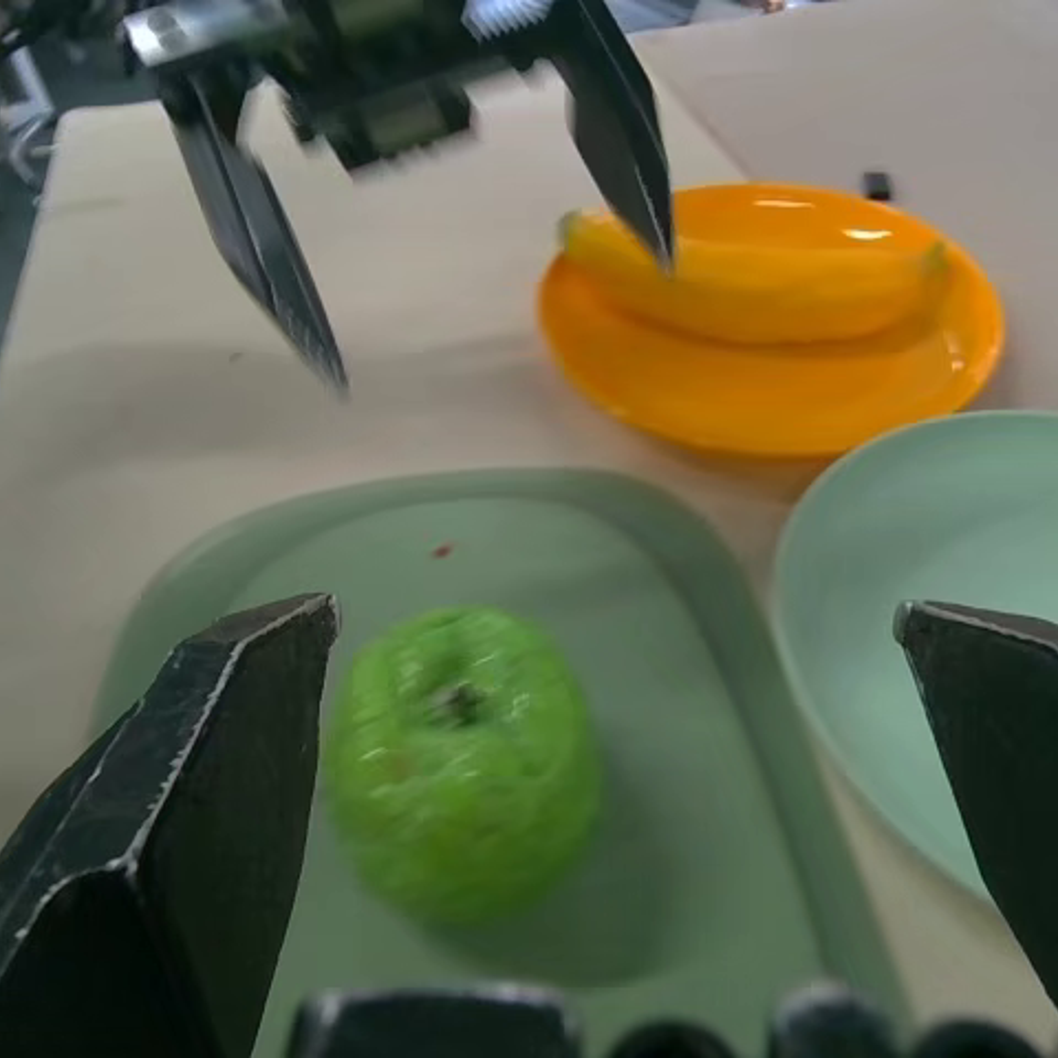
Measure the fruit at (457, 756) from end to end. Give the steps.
Actual size ≈ 6.9 cm
Opposite edges: (421, 616), (498, 913)
Size in pixels = √((498 − 421)² + (913 − 616)²) = 307 px
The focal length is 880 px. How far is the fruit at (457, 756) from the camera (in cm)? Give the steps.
Depth = focal length × actual size / size in pixels = 880 × 6.9 / 307 = 19.8 cm
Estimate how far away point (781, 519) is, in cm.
30.9
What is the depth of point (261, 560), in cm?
29.7
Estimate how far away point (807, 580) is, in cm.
27.4
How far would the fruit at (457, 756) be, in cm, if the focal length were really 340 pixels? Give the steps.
Depth = focal length × actual size / size in pixels = 340 × 6.9 / 307 = 7.6 cm
